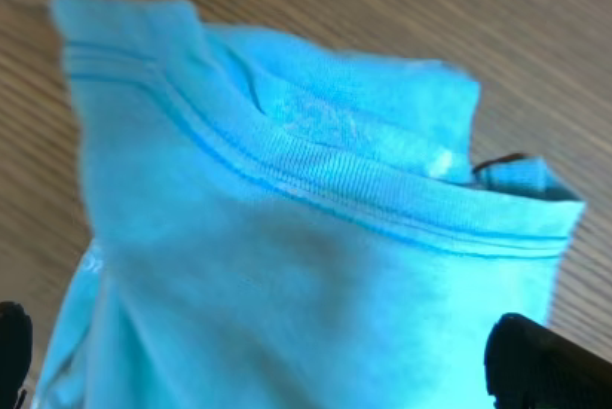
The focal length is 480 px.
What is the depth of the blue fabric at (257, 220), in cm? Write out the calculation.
Real size ≈ 18.8 cm
Endpoints: (88, 212), (568, 236)
Size in pixels = √((568 − 88)² + (236 − 212)²) = 481 px
Depth = focal length × real size ÷ size in pixels = 480 × 18.8 ÷ 481 = 18.8 cm
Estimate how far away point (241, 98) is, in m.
0.190
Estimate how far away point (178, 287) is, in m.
0.184
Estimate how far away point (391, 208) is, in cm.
18.2
